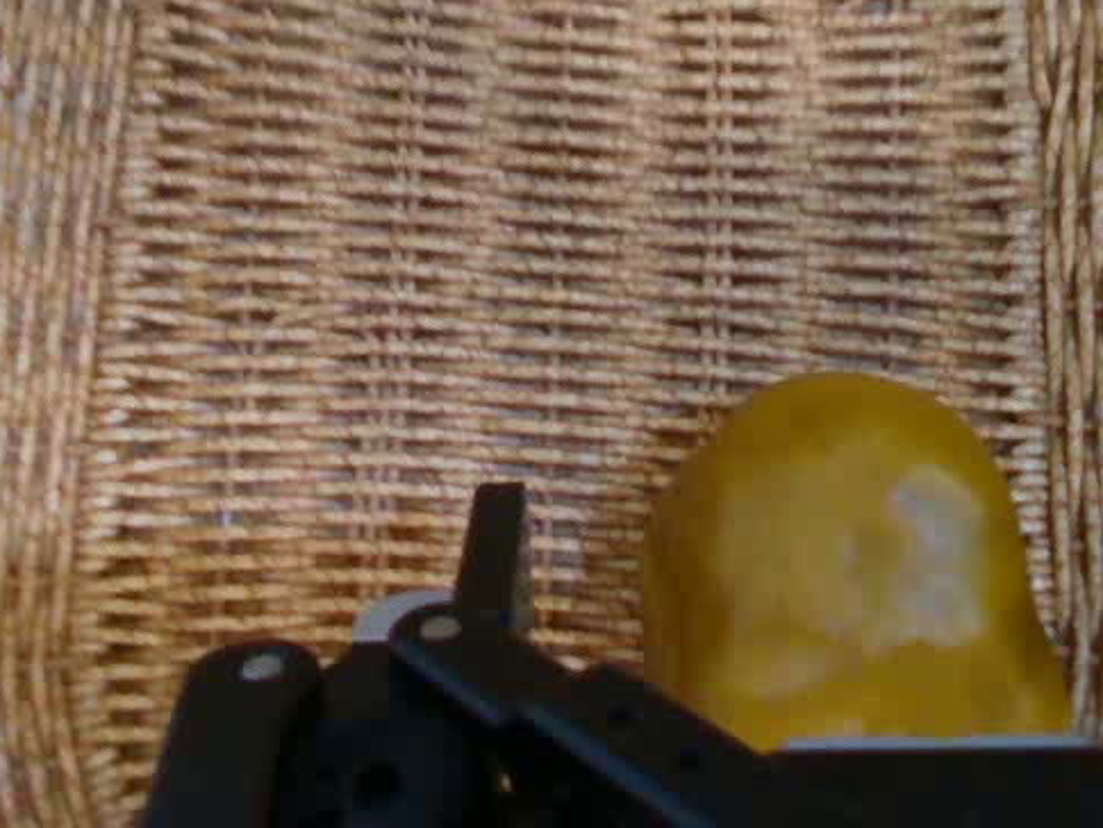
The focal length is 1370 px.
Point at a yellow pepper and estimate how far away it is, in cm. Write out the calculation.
Position in the image: (835, 583)
Edges: (645, 571), (1021, 548)
Size in the image = √((1021 - 645)² + (571 - 548)²) = 377 px
Actual size ≈ 5.7 cm
Distance from the camera = focal length · actual size / size in the image = 1370 · 5.7 / 377 = 20.7 cm
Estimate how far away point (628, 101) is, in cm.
26.9
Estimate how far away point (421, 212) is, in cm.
26.4
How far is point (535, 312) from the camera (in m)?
0.261
